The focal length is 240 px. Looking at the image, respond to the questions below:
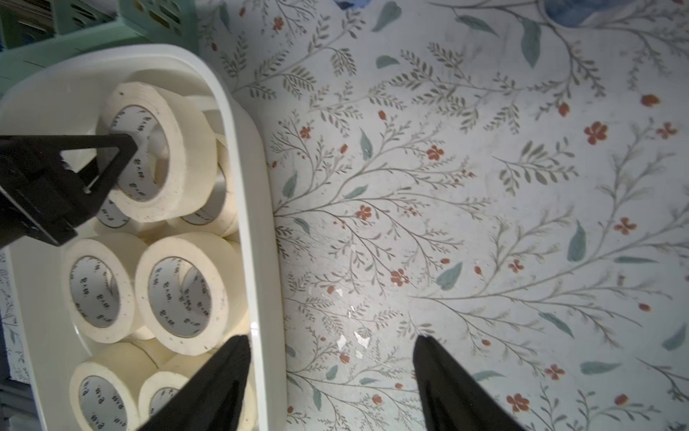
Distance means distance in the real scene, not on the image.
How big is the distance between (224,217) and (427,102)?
238 mm

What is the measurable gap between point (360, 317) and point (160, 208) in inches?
9.11

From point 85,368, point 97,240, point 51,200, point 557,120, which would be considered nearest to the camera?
point 51,200

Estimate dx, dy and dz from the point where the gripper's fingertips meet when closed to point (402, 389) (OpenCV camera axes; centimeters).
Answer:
(7.6, 13.7, 17.9)

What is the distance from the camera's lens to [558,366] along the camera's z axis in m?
0.233

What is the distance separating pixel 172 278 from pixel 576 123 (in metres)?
0.432

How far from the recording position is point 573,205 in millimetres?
216

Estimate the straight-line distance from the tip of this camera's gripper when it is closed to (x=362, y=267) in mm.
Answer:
178

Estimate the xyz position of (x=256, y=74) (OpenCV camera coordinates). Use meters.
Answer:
(-0.090, -0.147, 0.278)

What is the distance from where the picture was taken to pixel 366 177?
25.9 centimetres

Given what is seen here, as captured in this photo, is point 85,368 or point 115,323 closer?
point 115,323

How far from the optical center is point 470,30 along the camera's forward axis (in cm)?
22.2

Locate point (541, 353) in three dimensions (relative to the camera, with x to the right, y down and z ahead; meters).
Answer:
(0.201, 0.129, 0.235)

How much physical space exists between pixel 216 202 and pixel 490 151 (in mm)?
287

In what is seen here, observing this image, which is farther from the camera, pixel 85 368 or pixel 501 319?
pixel 85 368

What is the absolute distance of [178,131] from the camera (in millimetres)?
207

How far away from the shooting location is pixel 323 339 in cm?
29.3

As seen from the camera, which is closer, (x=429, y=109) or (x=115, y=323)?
(x=429, y=109)

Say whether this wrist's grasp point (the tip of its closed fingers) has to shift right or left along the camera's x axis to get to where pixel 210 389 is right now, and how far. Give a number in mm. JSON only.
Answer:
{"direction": "left", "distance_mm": 36}

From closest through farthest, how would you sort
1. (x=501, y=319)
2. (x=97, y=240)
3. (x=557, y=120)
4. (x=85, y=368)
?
(x=557, y=120) → (x=501, y=319) → (x=97, y=240) → (x=85, y=368)

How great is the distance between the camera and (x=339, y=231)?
0.273 metres

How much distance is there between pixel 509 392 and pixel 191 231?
1.233 feet

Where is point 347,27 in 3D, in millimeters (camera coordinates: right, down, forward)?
(13, -177, 248)

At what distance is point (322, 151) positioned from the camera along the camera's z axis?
268 millimetres

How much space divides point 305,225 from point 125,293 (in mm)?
207

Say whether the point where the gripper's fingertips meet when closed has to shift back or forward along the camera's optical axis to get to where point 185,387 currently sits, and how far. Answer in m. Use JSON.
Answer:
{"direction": "back", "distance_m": 0.028}

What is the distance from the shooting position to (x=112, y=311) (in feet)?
1.000
